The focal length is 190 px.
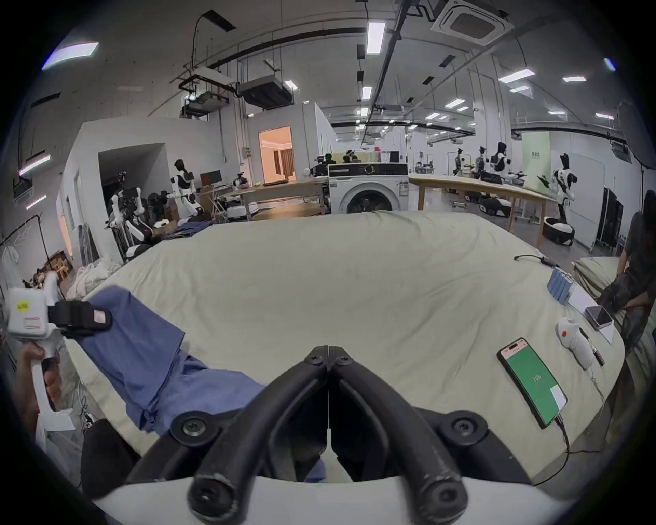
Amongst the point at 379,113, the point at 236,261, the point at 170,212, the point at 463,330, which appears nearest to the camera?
the point at 463,330

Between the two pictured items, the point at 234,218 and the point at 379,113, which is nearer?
the point at 234,218

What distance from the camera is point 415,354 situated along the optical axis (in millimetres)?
250

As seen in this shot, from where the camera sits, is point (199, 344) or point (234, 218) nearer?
point (199, 344)

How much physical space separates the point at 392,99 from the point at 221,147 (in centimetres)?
675.0

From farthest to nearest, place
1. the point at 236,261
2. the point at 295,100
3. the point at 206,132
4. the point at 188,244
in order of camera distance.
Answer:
the point at 295,100, the point at 206,132, the point at 188,244, the point at 236,261

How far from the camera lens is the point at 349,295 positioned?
393mm

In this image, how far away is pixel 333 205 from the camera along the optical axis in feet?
4.66

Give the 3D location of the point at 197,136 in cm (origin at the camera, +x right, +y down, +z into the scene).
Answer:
(-373.6, -360.3, 396.9)

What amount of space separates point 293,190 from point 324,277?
125.2 centimetres

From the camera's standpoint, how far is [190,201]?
308.6 centimetres

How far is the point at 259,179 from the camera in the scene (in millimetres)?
5943

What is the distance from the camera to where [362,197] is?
1.38 meters

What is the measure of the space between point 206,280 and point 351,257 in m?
0.42

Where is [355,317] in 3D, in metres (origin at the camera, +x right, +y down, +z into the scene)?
(0.049, 0.098, 0.336)

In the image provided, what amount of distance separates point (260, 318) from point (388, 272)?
30.8 cm

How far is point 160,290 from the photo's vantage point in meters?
0.45

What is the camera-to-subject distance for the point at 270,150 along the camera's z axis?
573.5cm

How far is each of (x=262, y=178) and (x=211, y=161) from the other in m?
1.84

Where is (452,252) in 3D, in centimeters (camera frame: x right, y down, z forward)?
(38.1, -3.1, 51.7)

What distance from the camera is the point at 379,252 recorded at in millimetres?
555

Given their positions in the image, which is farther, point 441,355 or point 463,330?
point 463,330

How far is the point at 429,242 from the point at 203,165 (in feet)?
20.11
